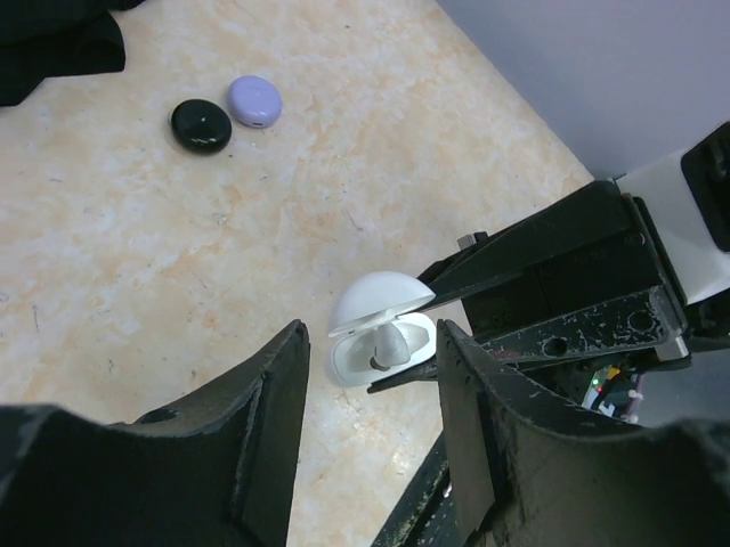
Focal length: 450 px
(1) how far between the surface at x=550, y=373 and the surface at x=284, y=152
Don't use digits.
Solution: Three hundred thirty-nine millimetres
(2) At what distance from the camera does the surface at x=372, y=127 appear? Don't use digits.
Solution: Four hundred seventy-six millimetres
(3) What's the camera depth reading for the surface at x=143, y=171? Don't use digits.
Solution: Three hundred fifty-three millimetres
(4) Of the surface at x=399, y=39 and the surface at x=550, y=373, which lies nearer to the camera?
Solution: The surface at x=550, y=373
